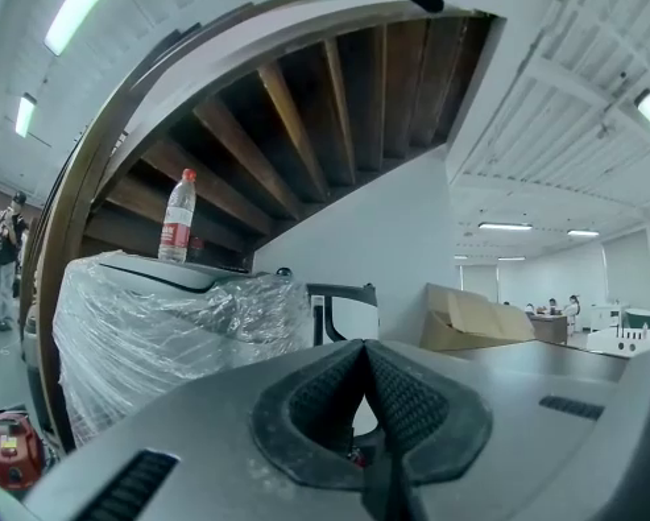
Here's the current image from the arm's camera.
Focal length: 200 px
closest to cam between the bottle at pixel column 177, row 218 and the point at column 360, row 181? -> I'd say the bottle at pixel column 177, row 218.
